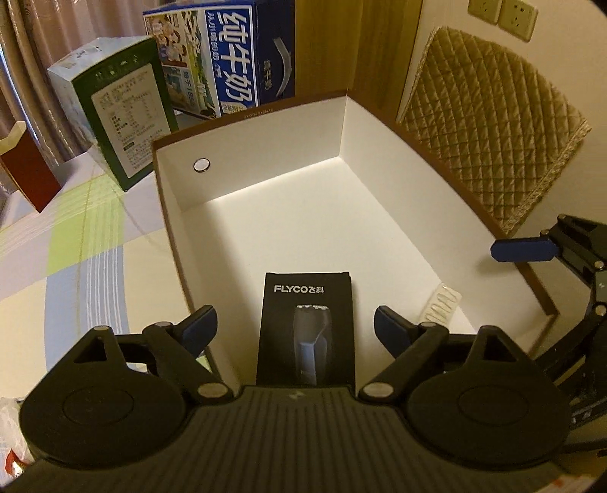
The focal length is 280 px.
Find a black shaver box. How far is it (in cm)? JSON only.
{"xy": [307, 325], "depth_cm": 22.5}
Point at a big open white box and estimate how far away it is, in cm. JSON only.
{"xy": [266, 228], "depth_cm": 33.3}
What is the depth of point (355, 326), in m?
0.27
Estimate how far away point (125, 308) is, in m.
0.27
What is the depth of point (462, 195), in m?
0.23
